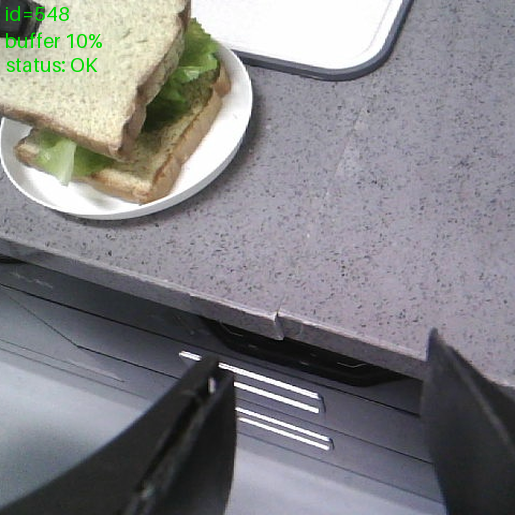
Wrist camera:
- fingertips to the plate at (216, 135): 3.1 inches to the left, 0.4 inches up, 11.5 inches forward
